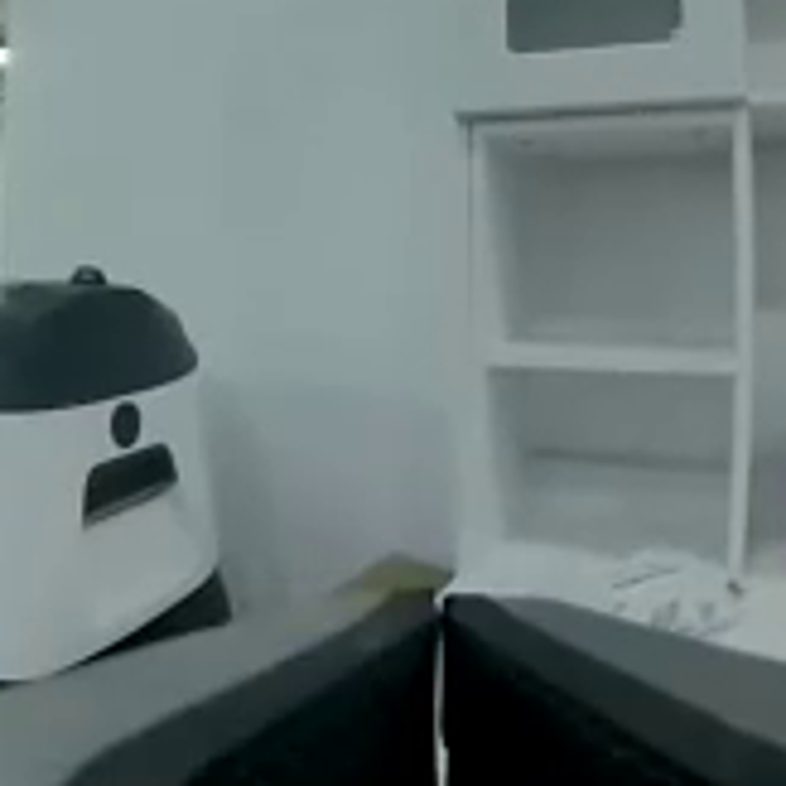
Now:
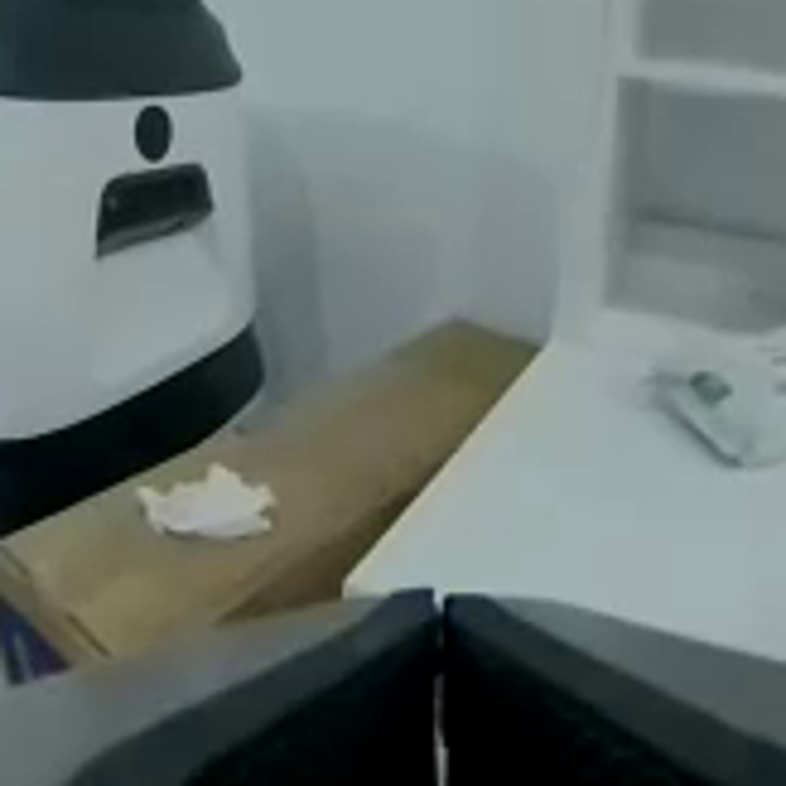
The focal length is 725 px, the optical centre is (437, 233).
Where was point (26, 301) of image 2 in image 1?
[28, 566]
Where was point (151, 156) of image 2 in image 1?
[125, 443]
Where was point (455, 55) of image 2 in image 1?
[373, 329]
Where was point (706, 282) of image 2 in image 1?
[598, 506]
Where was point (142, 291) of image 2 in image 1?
[123, 551]
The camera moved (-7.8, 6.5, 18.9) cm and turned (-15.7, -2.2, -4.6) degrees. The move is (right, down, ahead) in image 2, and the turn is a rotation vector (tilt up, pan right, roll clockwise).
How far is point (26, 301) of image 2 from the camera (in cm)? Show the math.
Match in image 1: (28, 566)
Lens distortion: too large to triangulate
Depth: about 56.6 cm
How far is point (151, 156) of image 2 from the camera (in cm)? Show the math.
Match in image 1: (125, 443)
Lens distortion: too large to triangulate
Depth: about 68.3 cm
